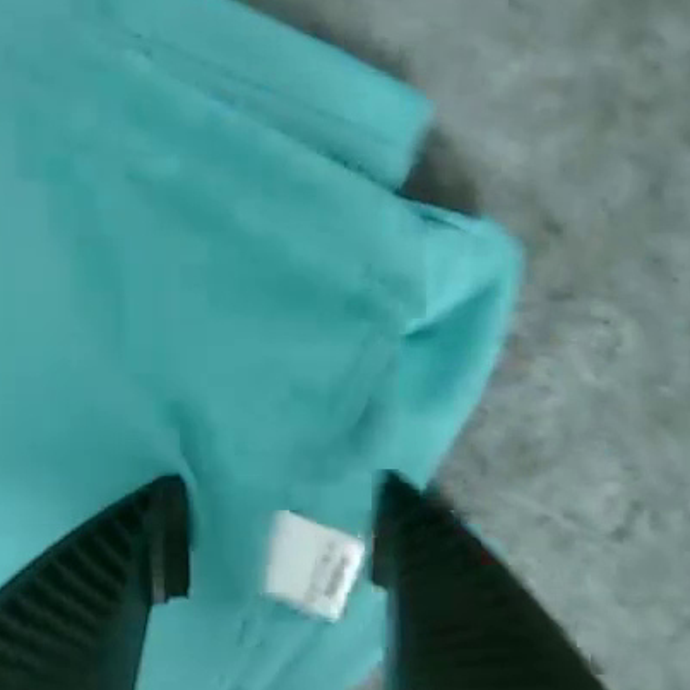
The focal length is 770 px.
Prompt: To get the soft teal fabric shirt near 72,214 onto the small tag, is the required image direction down or up?
Response: Down

Prompt: The small tag doesn't move. Which way, right or left, does the soft teal fabric shirt near 72,214 need to travel in the image to reach it?
Response: Right

Prompt: Is the small tag narrow enough to fit between the fingers when they open to 0.03 metres?
Response: Yes

